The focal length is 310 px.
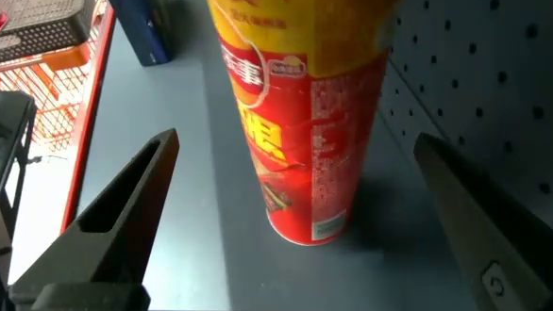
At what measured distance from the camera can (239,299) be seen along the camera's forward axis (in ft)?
0.765

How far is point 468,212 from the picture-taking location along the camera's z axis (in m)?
0.087

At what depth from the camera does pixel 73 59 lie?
0.679 m

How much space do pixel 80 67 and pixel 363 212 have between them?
735 millimetres

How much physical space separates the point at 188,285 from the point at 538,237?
229 mm

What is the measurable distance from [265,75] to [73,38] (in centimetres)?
72.1

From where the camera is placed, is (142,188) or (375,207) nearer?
(142,188)

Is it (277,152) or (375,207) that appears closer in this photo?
(277,152)

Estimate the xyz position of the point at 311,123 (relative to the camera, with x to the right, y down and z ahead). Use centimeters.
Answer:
(1.3, -1.2, 11.6)

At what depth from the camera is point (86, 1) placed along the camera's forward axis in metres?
0.649

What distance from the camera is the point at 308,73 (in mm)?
96

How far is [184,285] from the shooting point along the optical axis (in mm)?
241

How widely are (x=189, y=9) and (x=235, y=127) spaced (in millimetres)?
253

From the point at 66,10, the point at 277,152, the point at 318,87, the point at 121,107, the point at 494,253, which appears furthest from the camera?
the point at 66,10

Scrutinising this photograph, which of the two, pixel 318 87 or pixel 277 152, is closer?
pixel 318 87

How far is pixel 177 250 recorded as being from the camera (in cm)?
25.8

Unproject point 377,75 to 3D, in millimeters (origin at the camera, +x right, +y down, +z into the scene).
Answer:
(37, -29, 110)

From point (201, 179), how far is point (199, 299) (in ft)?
0.350

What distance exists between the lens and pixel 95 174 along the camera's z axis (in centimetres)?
29.3

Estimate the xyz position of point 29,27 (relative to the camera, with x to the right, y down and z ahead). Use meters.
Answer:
(-0.495, -0.257, 0.602)

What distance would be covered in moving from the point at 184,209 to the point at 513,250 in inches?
9.94

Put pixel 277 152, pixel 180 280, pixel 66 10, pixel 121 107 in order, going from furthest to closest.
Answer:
pixel 66 10, pixel 121 107, pixel 180 280, pixel 277 152

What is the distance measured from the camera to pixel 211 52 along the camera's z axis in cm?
39.7
